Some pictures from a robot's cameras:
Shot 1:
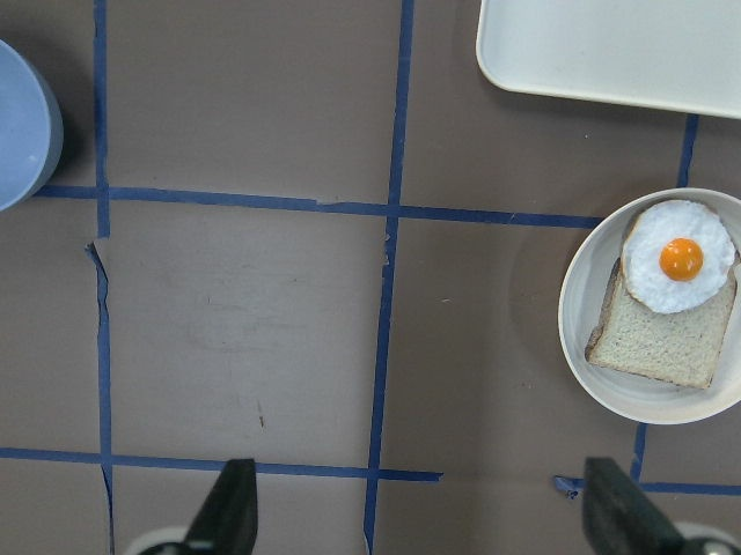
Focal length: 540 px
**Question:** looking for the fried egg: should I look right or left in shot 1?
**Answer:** right

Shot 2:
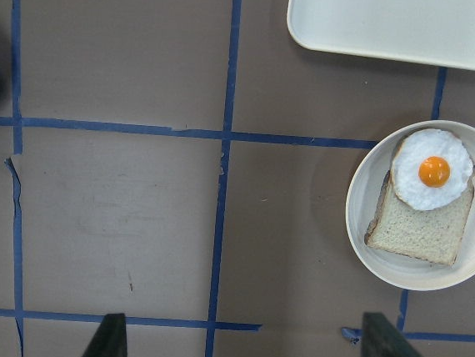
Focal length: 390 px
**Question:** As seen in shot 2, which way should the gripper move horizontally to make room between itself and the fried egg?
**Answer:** left

